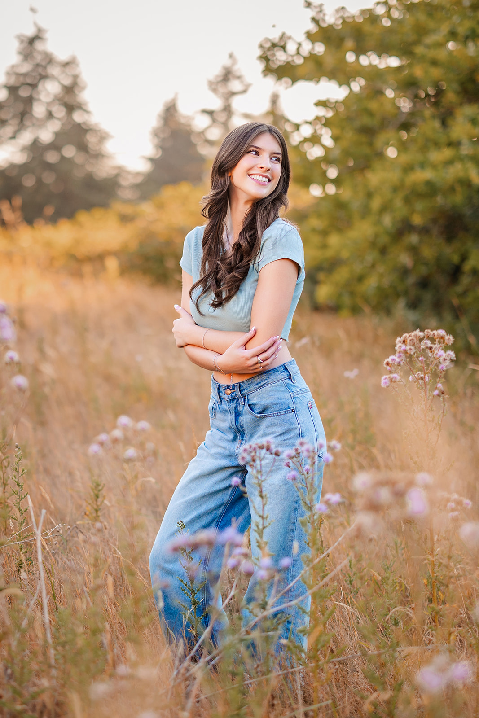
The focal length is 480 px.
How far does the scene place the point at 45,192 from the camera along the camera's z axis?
24.4 m

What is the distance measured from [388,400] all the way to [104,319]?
15.7 feet

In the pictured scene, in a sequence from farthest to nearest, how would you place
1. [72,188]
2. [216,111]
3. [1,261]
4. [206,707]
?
[216,111] → [72,188] → [1,261] → [206,707]

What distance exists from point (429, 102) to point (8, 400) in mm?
5591

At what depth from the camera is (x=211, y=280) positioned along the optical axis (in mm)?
2115

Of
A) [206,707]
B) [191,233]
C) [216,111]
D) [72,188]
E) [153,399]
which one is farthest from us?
[216,111]

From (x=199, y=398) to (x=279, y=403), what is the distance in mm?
2994

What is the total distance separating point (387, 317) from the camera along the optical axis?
22.8ft

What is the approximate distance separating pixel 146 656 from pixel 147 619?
0.39 meters

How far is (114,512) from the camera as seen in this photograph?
2816 mm

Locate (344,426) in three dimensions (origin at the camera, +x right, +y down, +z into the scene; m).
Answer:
(0.87, 0.56, 3.95)

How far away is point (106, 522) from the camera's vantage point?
2676 millimetres

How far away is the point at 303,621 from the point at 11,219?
8.13 m

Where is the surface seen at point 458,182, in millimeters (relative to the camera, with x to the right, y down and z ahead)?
(2172, -1747, 4727)

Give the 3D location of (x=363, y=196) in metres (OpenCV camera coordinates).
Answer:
(1.51, -1.98, 5.82)

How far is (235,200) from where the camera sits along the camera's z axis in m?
2.28

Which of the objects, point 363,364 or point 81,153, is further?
point 81,153

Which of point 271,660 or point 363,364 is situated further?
point 363,364

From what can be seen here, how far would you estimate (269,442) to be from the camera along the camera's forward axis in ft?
5.51

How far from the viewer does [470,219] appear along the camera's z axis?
5688 millimetres

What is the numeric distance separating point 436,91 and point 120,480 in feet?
17.6

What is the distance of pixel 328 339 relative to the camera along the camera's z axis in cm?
665
